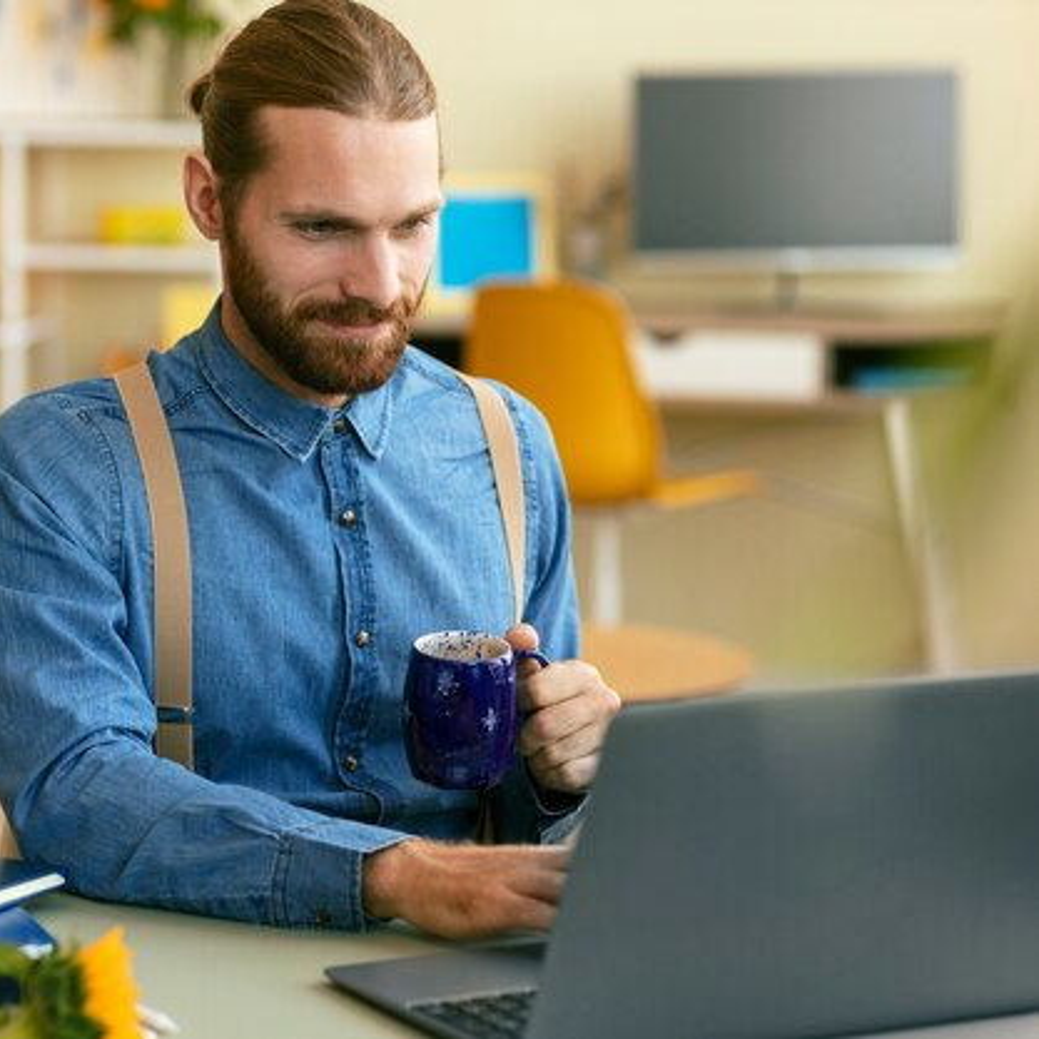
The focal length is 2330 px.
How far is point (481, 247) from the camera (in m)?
5.168
